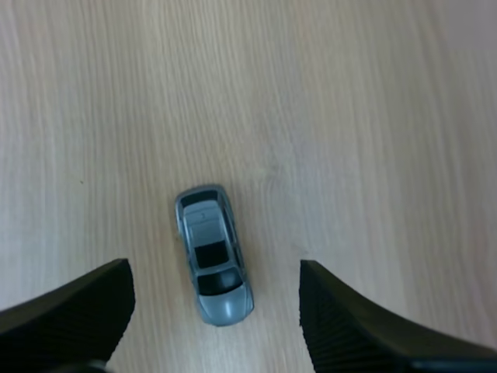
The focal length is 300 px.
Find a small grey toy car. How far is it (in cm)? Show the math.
Location: (211, 255)
Edge pixels: (197, 187), (231, 324)
Size in pixels = sqrt((231 - 197)^2 + (324 - 187)^2) = 141 px
Actual size ≈ 6.6 cm
Depth = focal length * actual size / size in pixels = 300 * 6.6 / 141 = 14.0 cm
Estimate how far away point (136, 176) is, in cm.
15.3
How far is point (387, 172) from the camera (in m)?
0.17
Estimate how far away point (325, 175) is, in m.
0.17
